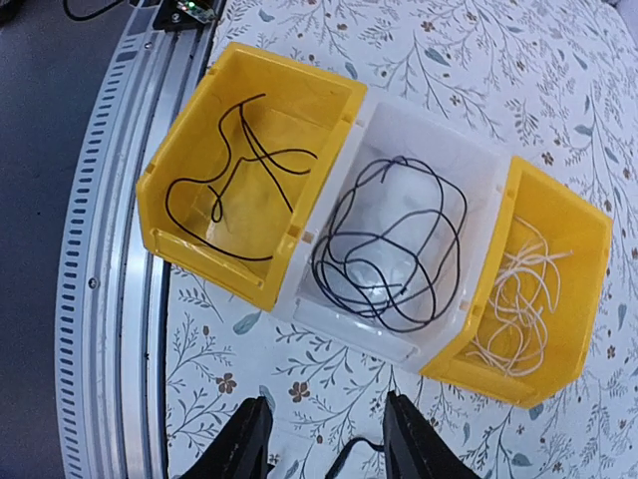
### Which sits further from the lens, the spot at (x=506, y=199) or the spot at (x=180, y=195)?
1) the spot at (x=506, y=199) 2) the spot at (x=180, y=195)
2)

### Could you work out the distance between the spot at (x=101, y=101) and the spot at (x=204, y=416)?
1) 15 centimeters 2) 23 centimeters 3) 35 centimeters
3)

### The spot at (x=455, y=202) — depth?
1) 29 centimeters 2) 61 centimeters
1)

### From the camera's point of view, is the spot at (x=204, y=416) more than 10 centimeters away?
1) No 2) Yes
2)

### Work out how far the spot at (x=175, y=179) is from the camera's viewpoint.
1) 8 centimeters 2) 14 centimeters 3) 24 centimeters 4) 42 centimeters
3)

